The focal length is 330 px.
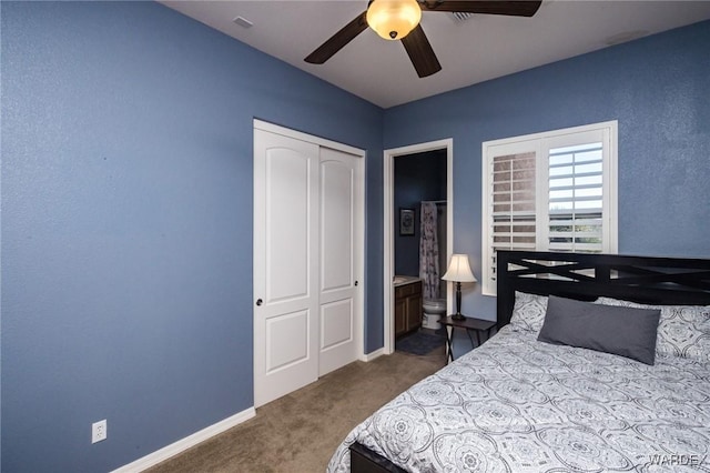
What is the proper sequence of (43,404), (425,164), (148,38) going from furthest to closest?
(425,164) > (148,38) > (43,404)

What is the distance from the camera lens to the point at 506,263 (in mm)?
2918

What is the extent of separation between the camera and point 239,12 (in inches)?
84.6

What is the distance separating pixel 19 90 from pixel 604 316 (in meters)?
3.46

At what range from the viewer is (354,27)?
163 cm

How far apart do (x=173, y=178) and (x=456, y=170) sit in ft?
8.11

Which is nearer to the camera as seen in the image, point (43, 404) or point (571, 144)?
point (43, 404)

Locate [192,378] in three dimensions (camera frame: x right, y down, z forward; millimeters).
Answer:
(-1070, 932, 2205)

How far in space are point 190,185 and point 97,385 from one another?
1.24 meters

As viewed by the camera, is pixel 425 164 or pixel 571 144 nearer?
pixel 571 144

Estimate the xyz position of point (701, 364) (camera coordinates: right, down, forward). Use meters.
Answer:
(1.99, 0.74, 1.92)

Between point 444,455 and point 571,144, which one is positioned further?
point 571,144

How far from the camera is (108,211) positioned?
1.84m

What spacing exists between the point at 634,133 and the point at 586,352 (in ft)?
5.37

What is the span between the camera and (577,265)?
2586 millimetres

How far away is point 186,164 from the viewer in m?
2.18

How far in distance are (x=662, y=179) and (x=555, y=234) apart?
0.76m

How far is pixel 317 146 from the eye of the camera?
3.12m

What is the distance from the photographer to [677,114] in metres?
2.31

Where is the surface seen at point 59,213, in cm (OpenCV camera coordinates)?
(-149, -11, 168)

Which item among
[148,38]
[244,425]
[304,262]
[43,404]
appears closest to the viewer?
[43,404]

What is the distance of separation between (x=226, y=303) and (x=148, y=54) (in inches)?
64.8

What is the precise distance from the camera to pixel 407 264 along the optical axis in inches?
204
